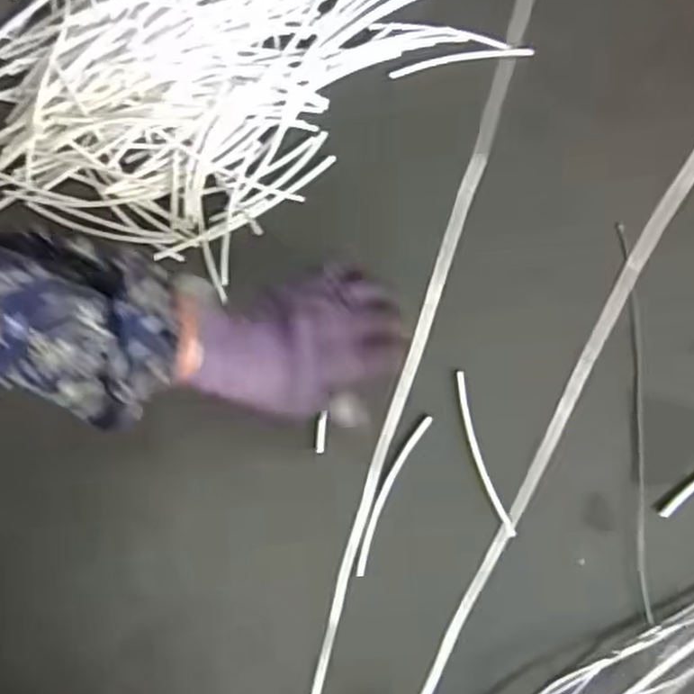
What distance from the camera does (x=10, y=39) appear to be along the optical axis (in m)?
0.617

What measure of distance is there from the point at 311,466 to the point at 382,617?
0.119 metres

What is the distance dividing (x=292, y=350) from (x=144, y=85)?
0.962ft

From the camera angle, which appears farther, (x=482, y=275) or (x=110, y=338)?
(x=482, y=275)

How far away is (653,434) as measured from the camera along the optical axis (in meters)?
0.541

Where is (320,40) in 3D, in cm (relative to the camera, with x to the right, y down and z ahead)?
(-2.6, -26.5, 63.8)

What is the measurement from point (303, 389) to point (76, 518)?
0.666 ft

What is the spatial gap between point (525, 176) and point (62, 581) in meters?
0.467

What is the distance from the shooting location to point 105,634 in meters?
0.466

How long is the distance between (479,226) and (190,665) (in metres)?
0.391

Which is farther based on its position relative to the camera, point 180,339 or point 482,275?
point 482,275

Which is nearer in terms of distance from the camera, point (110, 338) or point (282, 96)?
point (110, 338)

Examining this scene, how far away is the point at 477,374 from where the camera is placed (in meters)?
0.553

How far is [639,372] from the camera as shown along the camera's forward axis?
0.563 metres

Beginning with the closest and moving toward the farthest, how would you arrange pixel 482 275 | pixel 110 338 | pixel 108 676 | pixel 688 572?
pixel 110 338 → pixel 108 676 → pixel 688 572 → pixel 482 275

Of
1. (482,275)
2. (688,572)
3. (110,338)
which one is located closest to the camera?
(110,338)

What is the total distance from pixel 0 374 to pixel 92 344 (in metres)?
0.051

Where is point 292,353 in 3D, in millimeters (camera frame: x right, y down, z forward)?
(-35, 5, 431)

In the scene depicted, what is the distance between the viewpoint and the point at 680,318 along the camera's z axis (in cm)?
58.5

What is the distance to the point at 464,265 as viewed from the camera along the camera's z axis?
565 millimetres

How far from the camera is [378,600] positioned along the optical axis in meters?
0.506

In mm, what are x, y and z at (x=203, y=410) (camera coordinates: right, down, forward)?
(-108, 48, 519)

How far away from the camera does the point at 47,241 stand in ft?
1.278
